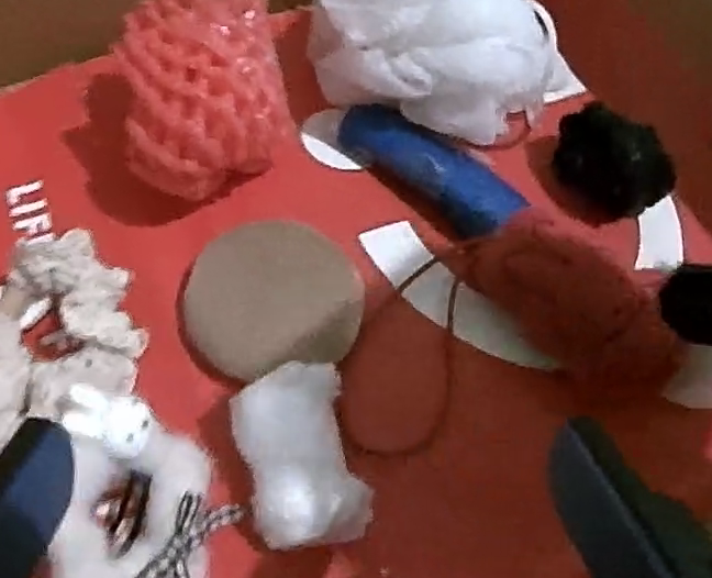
Input: How much distance separates the camera from the cream scrunchie at pixel <51, 333>?
A: 3.2 inches
B: 4.9 inches
C: 7.5 inches
D: 2.1 inches
Output: C
Input: How much distance separates the camera from the spot at pixel <633, 385>?
A: 1.2 inches
B: 7.6 inches
C: 4.1 inches
D: 2.2 inches
Output: B
Input: How much distance separates the camera from the blue roll at pixel <441, 168>?
A: 4.2 inches
B: 8.8 inches
C: 12.8 inches
D: 6.1 inches
Output: B
Input: How much distance separates the camera from the spot at pixel <366, 167>?
A: 9.4 inches
B: 2.1 inches
C: 1.0 inches
D: 4.5 inches
Output: A
Input: How much distance separates the camera from the white wad at pixel <303, 459>?
A: 9.2 inches
B: 6.5 inches
C: 4.6 inches
D: 13.0 inches
Output: B
Input: How much distance separates the camera from the spot at pixel <496, 413>?
A: 28.5 inches
B: 15.0 inches
C: 7.9 inches
Output: C
Input: Tell me how far it is between the cream scrunchie at pixel <51, 333> and the black pompom at pixel <611, 157>.
A: 1.7 inches
B: 16.4 inches
C: 3.7 inches
D: 7.8 inches
Output: D
